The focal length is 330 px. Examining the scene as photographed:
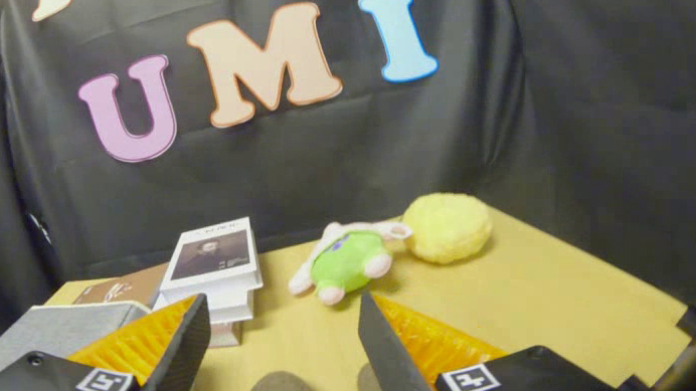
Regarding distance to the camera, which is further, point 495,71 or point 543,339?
point 495,71

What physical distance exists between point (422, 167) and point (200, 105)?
0.646 metres

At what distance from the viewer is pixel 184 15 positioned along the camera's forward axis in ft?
2.282

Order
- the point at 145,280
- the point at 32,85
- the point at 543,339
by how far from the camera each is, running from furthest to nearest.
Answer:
1. the point at 32,85
2. the point at 145,280
3. the point at 543,339

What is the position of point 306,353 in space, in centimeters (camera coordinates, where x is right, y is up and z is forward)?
(-4.9, -26.0, 42.0)

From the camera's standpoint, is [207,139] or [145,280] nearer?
[145,280]

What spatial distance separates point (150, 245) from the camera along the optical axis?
885 millimetres

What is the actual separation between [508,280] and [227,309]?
449 mm

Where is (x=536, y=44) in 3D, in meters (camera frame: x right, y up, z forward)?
(0.621, 0.512, 0.809)

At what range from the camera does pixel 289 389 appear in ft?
1.003

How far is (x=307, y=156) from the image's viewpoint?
0.885 metres

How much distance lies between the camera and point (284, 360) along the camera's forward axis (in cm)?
40.8

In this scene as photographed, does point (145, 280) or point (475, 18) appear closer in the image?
point (145, 280)

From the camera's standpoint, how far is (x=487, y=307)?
44.4 cm

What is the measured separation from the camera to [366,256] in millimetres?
503

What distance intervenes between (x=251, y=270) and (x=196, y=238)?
23.7 centimetres

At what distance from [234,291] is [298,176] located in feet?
1.588

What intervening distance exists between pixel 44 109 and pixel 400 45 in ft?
3.715

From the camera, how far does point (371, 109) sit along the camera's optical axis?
874 millimetres

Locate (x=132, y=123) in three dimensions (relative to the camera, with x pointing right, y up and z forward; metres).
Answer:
(-0.603, 0.230, 0.766)

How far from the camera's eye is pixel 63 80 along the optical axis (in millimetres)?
668

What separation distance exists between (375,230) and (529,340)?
32.4cm

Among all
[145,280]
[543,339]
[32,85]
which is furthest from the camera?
[32,85]
